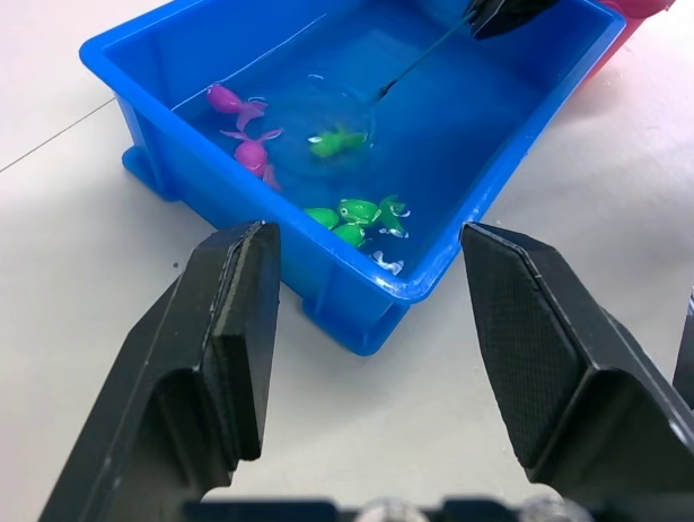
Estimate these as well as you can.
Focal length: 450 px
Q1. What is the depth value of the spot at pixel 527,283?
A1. It's about 7 centimetres away.

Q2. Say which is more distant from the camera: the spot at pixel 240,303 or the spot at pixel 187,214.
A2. the spot at pixel 187,214

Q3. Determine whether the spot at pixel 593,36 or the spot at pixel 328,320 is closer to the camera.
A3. The nearer one is the spot at pixel 328,320.

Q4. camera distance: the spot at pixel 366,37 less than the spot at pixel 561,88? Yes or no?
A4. no

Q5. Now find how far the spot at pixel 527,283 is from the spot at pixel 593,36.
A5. Just about 32 centimetres.

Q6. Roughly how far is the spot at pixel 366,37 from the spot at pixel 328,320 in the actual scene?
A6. approx 22 centimetres

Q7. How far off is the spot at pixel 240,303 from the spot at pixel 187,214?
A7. About 20 centimetres apart.

